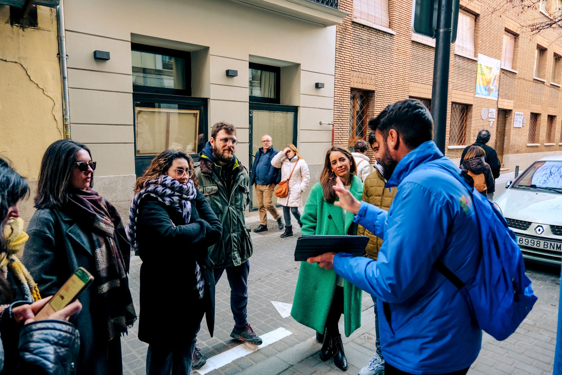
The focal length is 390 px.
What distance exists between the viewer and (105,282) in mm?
2229

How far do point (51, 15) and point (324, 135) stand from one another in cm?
696

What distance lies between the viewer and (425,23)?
3.48 metres

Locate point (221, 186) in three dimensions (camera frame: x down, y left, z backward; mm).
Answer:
(-10, 518, -3396)

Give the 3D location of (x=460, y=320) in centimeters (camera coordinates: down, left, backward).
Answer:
(56, -76, -167)

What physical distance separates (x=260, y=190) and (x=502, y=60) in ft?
53.5

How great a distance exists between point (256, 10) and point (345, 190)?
7.86 metres

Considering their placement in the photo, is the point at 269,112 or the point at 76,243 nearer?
the point at 76,243

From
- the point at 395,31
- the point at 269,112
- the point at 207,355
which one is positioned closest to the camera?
the point at 207,355

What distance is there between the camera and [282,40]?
970 centimetres

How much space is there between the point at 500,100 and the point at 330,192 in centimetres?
1880

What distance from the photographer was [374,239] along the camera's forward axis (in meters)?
3.47

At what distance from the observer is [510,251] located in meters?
1.62

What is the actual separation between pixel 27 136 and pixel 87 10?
2.34 metres

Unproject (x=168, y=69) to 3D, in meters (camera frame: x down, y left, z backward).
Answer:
(-2.58, 2.45, -8.57)

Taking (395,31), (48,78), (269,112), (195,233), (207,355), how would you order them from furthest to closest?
(395,31) → (269,112) → (48,78) → (207,355) → (195,233)

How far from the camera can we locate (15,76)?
6016mm

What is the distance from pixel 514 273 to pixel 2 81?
6.96 meters

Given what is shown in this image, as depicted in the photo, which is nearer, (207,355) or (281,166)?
(207,355)

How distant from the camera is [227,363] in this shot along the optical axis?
132 inches

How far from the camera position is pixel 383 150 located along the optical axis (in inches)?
74.7

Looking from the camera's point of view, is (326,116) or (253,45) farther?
(326,116)

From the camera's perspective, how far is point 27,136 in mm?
6219
